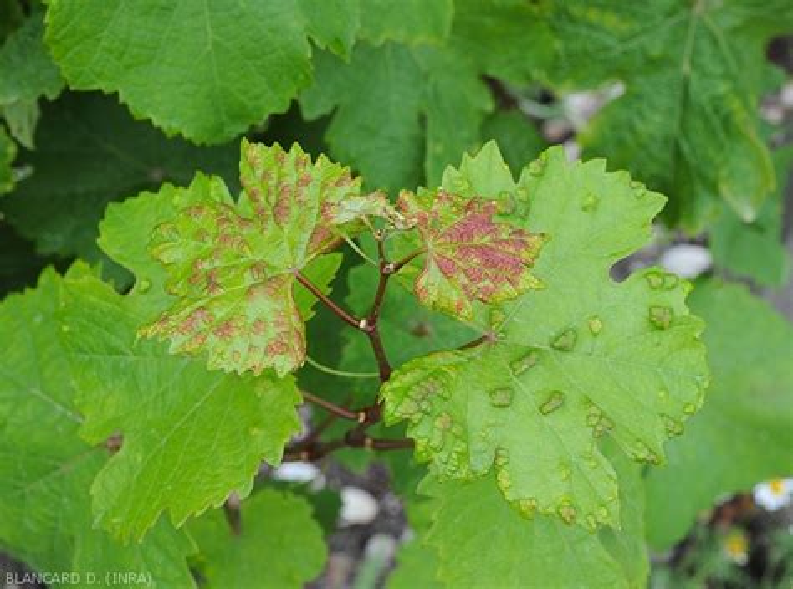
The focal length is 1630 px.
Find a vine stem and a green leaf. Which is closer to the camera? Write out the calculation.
Vine stem: pixel (343, 444), depth ≈ 57.9 cm
Green leaf: pixel (562, 353), depth ≈ 49.6 cm
Comparison: 49.6 < 57.9
Closer to the camera: green leaf
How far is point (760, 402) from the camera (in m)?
0.727
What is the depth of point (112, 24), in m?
0.552
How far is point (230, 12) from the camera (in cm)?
55.4
